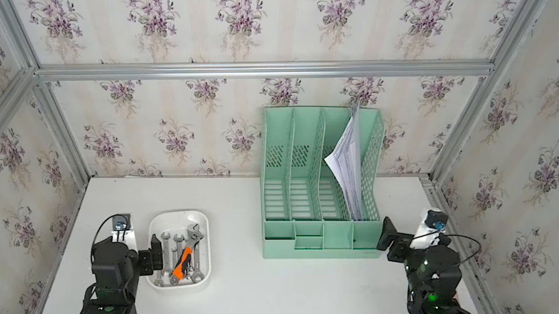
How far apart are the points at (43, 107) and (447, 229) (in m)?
1.229
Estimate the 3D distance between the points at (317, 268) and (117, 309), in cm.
56.8
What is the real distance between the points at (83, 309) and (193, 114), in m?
0.654
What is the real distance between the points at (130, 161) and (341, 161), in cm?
69.6
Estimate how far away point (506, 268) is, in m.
0.963
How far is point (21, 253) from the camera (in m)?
0.947
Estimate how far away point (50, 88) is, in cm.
100.5
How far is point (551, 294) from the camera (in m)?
0.840
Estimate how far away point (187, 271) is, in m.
1.001
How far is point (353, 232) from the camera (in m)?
1.002
